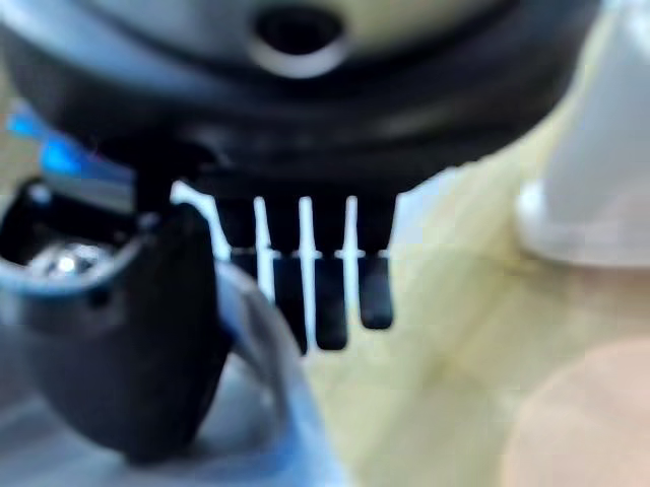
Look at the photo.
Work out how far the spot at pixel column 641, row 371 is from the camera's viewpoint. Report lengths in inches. 5 in
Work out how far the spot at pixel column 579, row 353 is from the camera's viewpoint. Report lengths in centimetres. 16 cm
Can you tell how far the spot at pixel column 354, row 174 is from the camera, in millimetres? 65 mm
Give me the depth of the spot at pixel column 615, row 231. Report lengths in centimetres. 15 cm
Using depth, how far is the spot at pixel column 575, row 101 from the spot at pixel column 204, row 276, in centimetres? 28 cm
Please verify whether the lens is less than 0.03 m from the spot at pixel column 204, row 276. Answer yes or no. no
